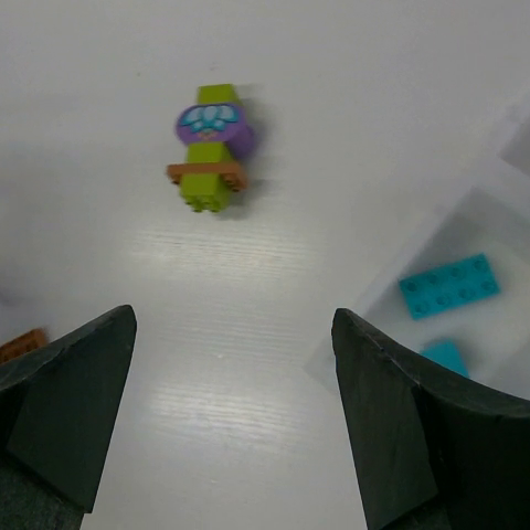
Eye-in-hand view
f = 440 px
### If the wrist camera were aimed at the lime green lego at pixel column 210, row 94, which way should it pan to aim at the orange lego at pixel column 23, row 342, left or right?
Left.

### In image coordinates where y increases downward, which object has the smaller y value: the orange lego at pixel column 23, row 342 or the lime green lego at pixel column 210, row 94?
The lime green lego.

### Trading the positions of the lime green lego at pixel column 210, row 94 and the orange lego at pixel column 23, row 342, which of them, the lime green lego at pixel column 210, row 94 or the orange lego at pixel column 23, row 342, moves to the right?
The orange lego.

